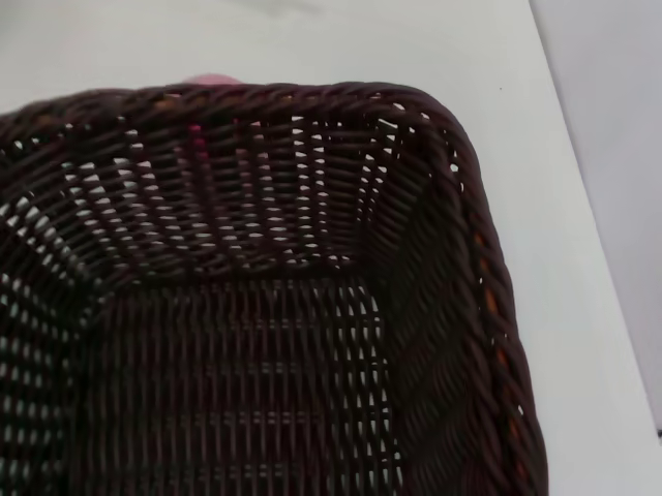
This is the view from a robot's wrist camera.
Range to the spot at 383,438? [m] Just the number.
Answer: 0.333
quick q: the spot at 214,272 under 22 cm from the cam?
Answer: nope
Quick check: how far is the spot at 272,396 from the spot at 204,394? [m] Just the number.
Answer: 0.036
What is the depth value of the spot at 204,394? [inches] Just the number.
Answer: 13.1
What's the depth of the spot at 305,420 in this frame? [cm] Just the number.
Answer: 33.2
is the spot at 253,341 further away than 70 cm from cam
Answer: nope
